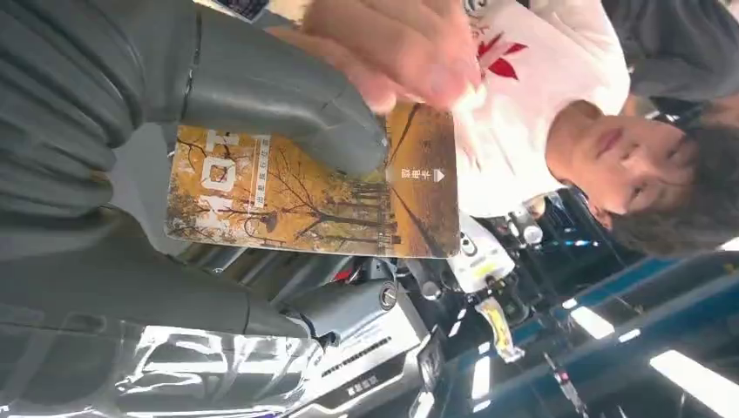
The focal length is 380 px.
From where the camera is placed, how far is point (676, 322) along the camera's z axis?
3341mm

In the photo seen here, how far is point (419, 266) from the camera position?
1930 mm

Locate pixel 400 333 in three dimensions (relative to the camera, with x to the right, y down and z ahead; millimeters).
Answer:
(477, 1948, 6004)

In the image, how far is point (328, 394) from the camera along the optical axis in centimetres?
584.2

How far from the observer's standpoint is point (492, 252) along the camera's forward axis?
5.908 ft

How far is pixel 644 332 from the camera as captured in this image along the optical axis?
3416mm

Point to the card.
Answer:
(315, 186)

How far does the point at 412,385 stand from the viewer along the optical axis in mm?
5824

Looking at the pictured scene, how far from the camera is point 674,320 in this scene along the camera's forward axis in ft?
10.940

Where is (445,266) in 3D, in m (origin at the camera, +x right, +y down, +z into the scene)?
(0.383, 0.280, 1.921)

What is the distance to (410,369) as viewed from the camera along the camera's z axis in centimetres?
587.1
